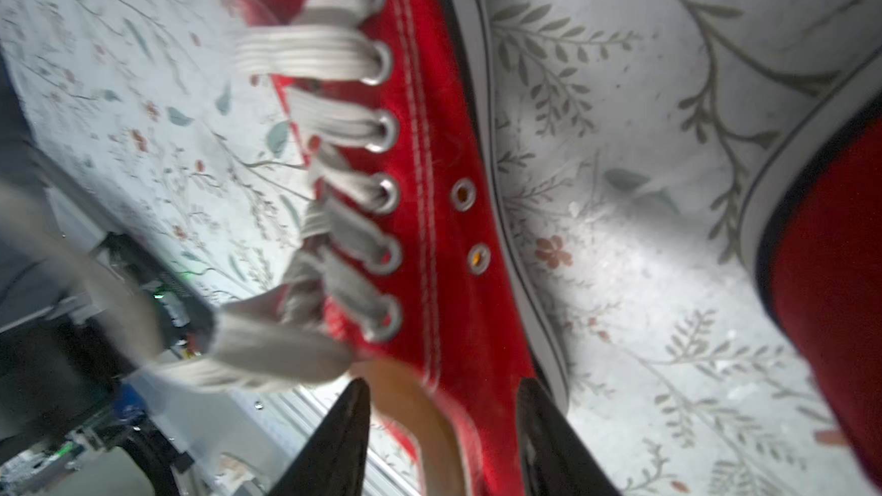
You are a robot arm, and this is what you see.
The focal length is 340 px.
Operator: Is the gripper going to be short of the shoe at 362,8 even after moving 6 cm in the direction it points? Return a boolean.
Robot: false
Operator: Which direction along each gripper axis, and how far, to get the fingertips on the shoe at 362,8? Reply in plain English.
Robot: The fingertips will meet the shoe at 362,8 after a gripper-frame move of 2.1 cm to the left, 9.1 cm up and 3.1 cm forward.
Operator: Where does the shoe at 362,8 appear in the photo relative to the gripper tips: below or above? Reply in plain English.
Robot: In the photo, the shoe at 362,8 is above the gripper tips.
